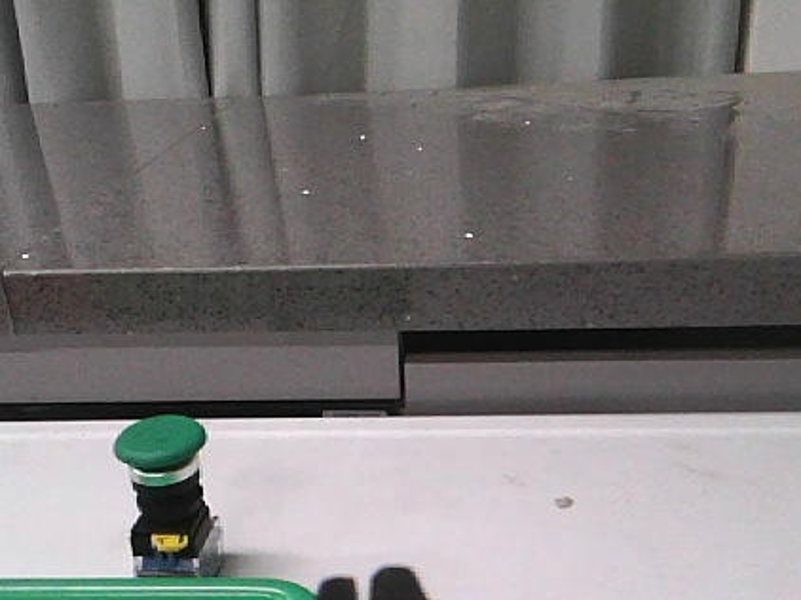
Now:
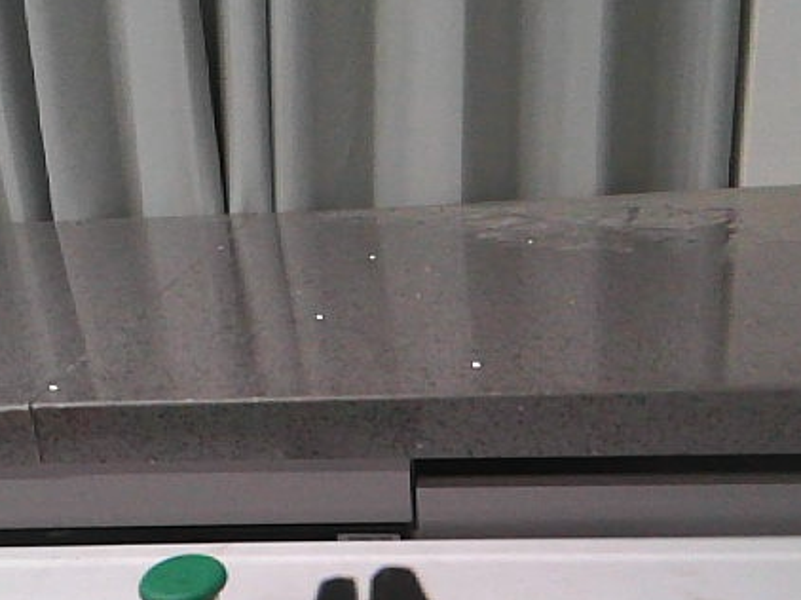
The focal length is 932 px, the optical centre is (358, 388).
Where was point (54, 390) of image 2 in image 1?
[26, 258]
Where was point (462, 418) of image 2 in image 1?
[453, 289]
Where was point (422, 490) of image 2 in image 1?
[410, 366]
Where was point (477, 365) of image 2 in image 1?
[470, 236]
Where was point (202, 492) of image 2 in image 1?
[183, 367]
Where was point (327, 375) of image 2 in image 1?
[313, 245]
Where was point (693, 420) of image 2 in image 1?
[693, 291]
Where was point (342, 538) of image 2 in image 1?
[328, 414]
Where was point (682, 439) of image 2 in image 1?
[680, 311]
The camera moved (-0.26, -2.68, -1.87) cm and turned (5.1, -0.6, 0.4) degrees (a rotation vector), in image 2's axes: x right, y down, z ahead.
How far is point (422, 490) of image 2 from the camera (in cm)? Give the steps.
Match in image 1: (410, 366)
Lens distortion: small
With the camera's turn undone = (410, 366) rotated by (-5.1, 0.6, -0.4) degrees = (420, 449)
Shift in y = 449 − 490 = -41 px
Pixels from centre = 449 − 388 = 61 px
Depth = (focal length × move down − pixels from centre × move ahead) / shift = (932 × (-2.68) − 61 × (-1.87)) / (-41) = (-2497.76 − (-114.07)) / (-41) = -2383.69 / (-41) = 58.1 cm
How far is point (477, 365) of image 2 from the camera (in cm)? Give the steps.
Match in image 1: (470, 236)
Lens distortion: small
With the camera's turn undone = (470, 236) rotated by (-5.1, 0.6, -0.4) degrees = (478, 319)
Shift in y = 319 − 365 = -46 px
Pixels from centre = 319 − 388 = -69 px
Depth = (focal length × move down − pixels from centre × move ahead) / shift = (932 × (-2.68) − (-69) × (-1.87)) / (-46) = (-2497.76 − 129.03) / (-46) = -2626.79 / (-46) = 57.1 cm
